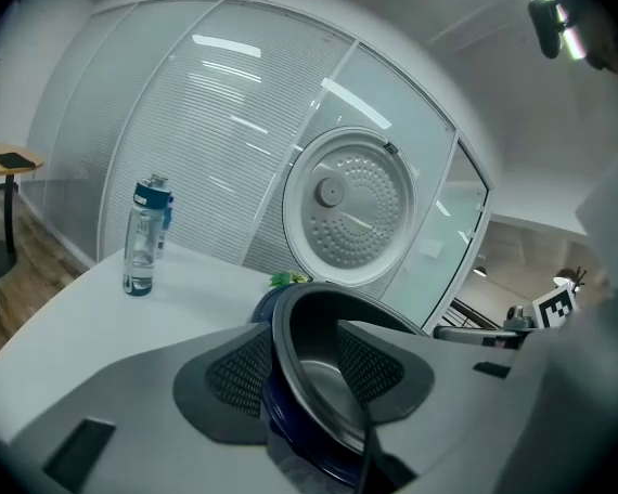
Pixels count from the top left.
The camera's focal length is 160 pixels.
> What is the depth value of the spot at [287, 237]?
approx. 221 mm
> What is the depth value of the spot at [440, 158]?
approx. 1002 mm
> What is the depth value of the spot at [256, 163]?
approx. 796 mm
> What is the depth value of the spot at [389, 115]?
approx. 842 mm
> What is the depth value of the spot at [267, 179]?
approx. 835 mm
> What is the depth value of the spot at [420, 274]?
approx. 1572 mm
